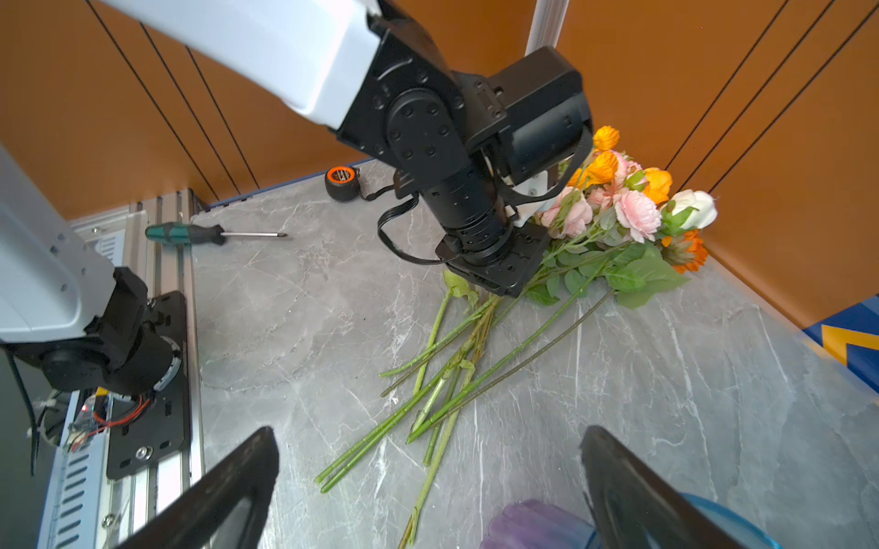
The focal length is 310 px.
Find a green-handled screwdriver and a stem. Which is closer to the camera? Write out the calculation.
Green-handled screwdriver: at (169, 233), depth ~ 45.4 cm
Stem: at (419, 380), depth ~ 35.9 cm
Comparison: 35.9 < 45.4
Closer to the camera: stem
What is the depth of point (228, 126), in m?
0.507
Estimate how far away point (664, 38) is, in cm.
47.0
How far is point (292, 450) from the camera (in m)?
0.323
